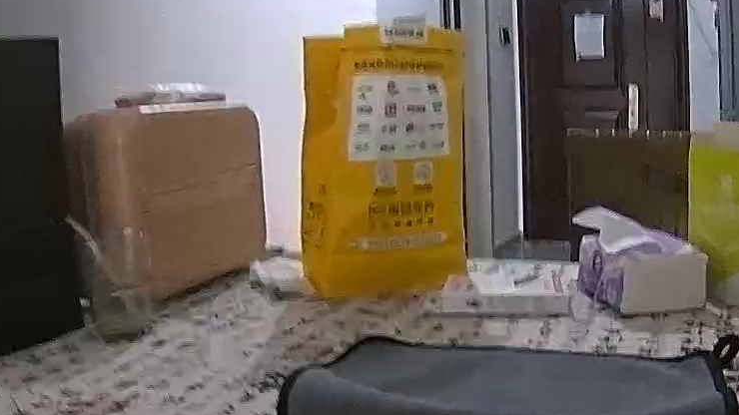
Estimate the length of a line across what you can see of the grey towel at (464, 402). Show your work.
Real size ≈ 28.7 cm
Endpoints: (278, 404), (736, 401)
Apparent size = √((736 − 278)² + (404 − 401)²) = 458 px
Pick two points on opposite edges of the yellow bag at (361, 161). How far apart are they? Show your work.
Real size ≈ 18.7 cm
Endpoints: (303, 162), (461, 160)
Apparent size = √((461 − 303)² + (162 − 160)²) = 158 px
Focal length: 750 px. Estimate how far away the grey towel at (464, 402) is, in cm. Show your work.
Distance from the camera = focal length × real size / apparent size = 750 × 28.7 / 458 = 47.0 cm
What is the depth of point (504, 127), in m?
4.866
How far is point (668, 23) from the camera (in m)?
4.579
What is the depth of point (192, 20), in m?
3.261
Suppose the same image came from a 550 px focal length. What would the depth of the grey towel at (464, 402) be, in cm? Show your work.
Distance from the camera = focal length × real size / apparent size = 550 × 28.7 / 458 = 34.5 cm
